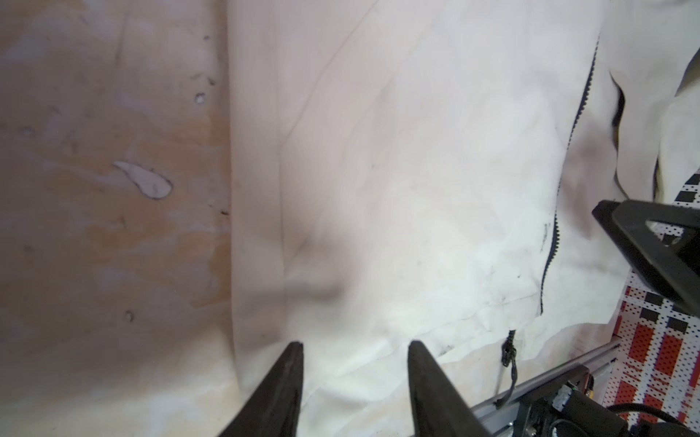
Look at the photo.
the small dark zipper slider at x=508, y=353 distance from viewpoint - 232 mm.
point x=225, y=404 behind point x=217, y=111 (depth) - 21 mm.
dist the small dark zipper slider at x=508, y=353 to point x=415, y=97 - 239 mm.
point x=474, y=97 vs point x=626, y=233 farther - Point x=626, y=233.
point x=277, y=374 camera distance - 76 mm.
